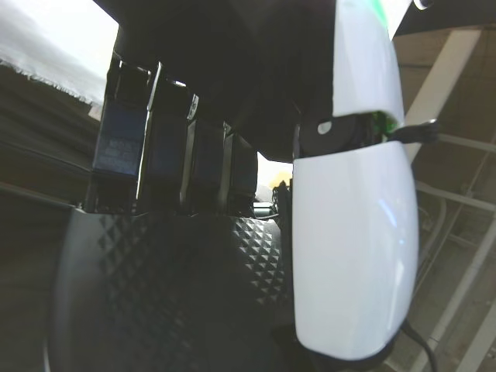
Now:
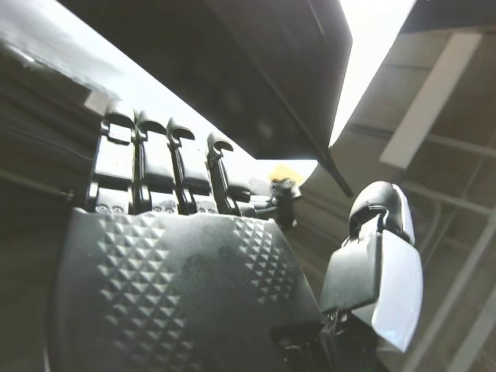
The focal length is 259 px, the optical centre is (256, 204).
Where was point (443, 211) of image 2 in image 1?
[448, 210]
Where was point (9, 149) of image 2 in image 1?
[20, 165]
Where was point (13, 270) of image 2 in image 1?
[27, 282]
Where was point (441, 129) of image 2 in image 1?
[443, 126]
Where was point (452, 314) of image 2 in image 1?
[461, 312]
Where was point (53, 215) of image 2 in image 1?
[63, 227]
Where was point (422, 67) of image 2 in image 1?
[422, 65]
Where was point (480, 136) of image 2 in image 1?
[483, 131]
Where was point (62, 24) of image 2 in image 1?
[68, 48]
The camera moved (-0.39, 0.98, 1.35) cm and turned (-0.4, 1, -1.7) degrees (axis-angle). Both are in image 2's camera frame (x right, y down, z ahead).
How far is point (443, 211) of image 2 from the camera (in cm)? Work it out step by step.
In image 1: (448, 210)
Lens distortion: too large to triangulate
Depth ~ 208.2 cm
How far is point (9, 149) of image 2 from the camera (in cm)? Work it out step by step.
In image 1: (20, 165)
Lens distortion: too large to triangulate
Depth ~ 49.0 cm
